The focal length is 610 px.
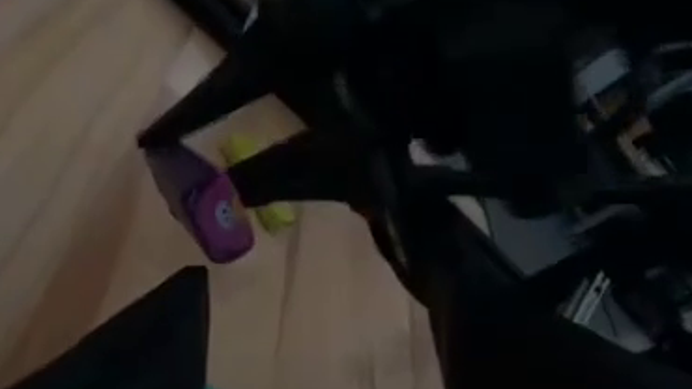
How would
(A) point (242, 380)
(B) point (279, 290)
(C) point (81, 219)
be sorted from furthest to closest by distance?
(B) point (279, 290), (A) point (242, 380), (C) point (81, 219)

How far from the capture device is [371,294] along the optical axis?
0.499m

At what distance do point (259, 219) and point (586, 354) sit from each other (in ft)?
1.202

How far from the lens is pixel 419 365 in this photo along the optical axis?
495mm

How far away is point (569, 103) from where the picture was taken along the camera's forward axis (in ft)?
0.602

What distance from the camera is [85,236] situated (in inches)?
11.65

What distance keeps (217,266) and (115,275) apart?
0.079 m

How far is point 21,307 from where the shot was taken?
0.246 m

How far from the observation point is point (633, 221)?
67.1 cm

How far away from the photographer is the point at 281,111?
0.549 m

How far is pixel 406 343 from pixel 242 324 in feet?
0.610

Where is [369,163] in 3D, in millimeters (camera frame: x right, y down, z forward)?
(8, -12, 228)

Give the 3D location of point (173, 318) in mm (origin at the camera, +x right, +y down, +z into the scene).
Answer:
(-23, 17, 80)

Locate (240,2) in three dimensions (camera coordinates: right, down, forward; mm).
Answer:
(-101, -183, 566)

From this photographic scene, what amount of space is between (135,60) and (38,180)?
0.504 ft

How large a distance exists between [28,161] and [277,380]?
186mm

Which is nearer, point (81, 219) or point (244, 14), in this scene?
point (81, 219)

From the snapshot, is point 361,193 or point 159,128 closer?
point 159,128

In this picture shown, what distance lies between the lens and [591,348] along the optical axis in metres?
0.078

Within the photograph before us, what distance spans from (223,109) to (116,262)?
0.134 m

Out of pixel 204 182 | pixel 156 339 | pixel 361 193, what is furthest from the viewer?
pixel 361 193

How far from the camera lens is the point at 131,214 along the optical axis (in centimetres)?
33.2

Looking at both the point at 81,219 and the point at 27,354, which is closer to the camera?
the point at 27,354
